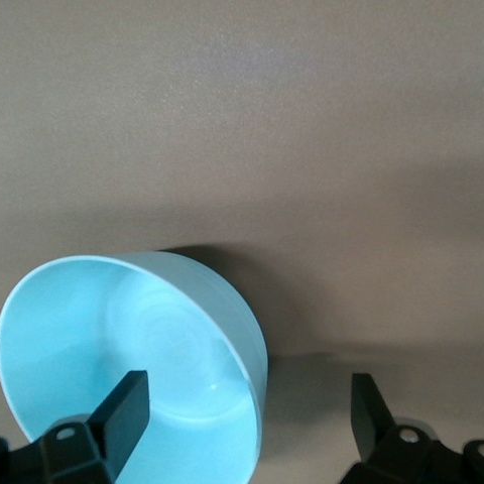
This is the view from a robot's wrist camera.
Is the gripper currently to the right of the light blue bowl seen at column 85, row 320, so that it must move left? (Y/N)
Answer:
Y.
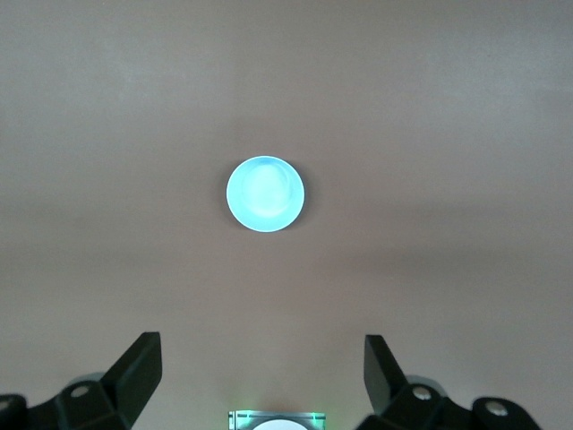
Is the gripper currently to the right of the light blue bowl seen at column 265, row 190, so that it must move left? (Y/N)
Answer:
Y.
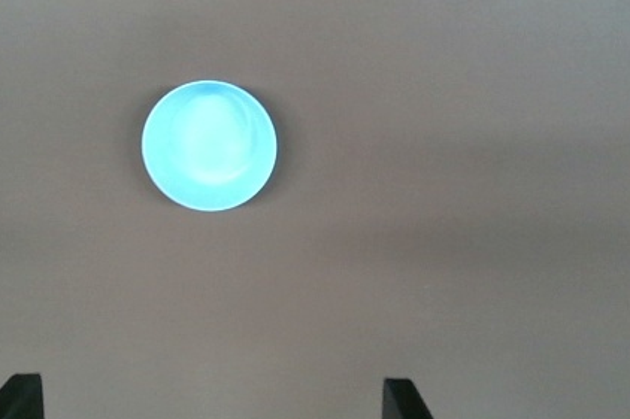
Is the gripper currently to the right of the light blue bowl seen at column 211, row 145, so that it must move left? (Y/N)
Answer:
Y.
